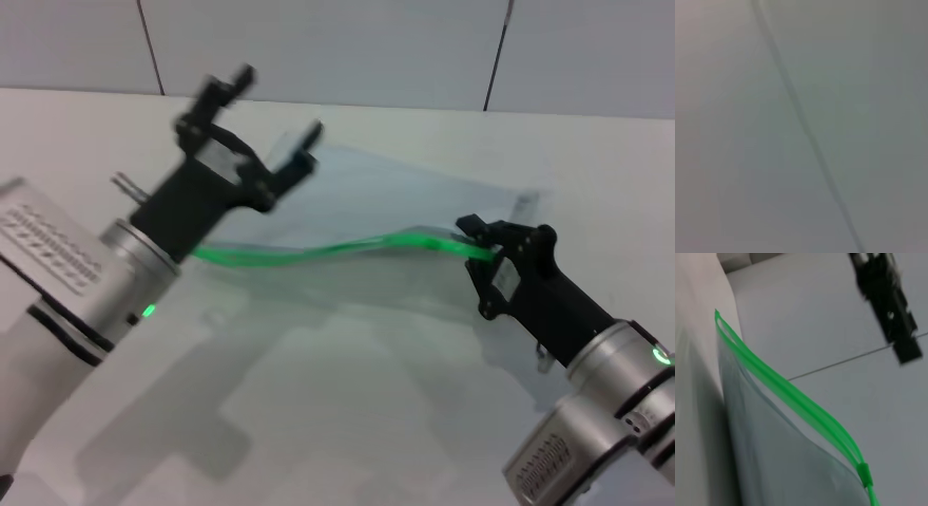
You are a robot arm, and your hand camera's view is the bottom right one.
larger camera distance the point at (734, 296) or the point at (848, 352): The point at (734, 296)
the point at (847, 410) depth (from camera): 52.3 cm
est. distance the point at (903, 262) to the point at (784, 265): 30.0 cm
